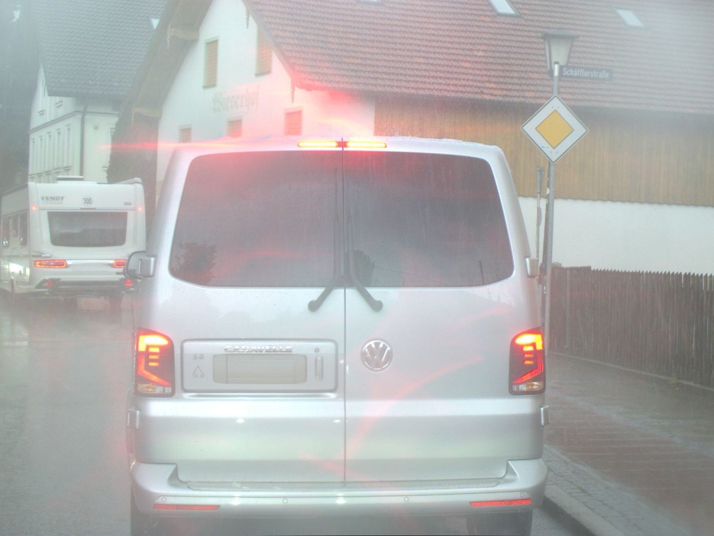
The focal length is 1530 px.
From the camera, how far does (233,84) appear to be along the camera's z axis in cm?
4126

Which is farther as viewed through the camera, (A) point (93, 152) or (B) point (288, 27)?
(A) point (93, 152)

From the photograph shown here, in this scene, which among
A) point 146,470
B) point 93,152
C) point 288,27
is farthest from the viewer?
point 93,152

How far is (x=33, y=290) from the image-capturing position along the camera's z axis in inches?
1159

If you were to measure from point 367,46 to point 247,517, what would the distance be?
30.3m

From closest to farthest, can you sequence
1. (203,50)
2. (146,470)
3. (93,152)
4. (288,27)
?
(146,470) < (288,27) < (203,50) < (93,152)

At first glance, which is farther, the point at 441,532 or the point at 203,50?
the point at 203,50

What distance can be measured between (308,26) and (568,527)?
101 ft

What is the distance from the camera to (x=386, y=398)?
632 cm

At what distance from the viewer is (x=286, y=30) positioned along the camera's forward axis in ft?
118

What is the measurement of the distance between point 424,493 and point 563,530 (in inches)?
23.1

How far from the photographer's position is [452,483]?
631 centimetres

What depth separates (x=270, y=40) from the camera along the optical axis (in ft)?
128

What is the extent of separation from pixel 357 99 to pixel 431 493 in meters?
28.9

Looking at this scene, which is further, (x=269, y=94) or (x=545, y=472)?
(x=269, y=94)

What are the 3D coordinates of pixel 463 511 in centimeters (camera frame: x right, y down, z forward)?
(44, 99, 629)

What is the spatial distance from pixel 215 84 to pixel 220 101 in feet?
2.44

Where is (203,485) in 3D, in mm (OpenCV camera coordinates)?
(-623, 877, 6222)

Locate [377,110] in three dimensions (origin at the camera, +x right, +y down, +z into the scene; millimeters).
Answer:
(478, -3583, 34998)

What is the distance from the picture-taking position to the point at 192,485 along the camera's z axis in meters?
6.21

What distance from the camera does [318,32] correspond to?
36119 millimetres

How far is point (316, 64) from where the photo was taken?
114 ft

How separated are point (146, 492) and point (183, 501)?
15cm
